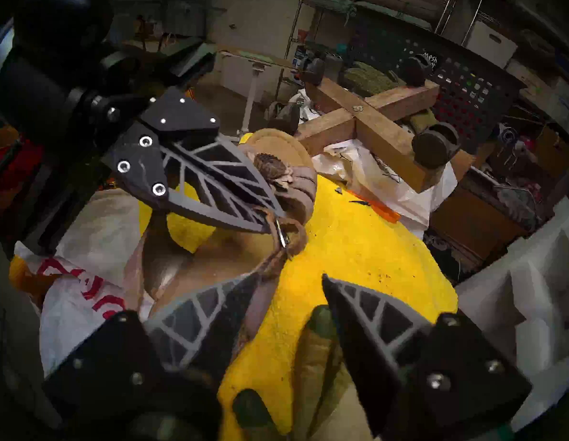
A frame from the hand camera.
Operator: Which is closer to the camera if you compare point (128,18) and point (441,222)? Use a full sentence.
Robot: In this photo, of point (128,18) and point (441,222), the one closer to the camera is point (441,222).
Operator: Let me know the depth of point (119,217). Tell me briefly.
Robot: Point (119,217) is at a depth of 21 cm.
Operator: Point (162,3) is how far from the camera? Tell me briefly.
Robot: The camera sees point (162,3) at a depth of 231 cm.
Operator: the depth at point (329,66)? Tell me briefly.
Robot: Point (329,66) is at a depth of 216 cm.
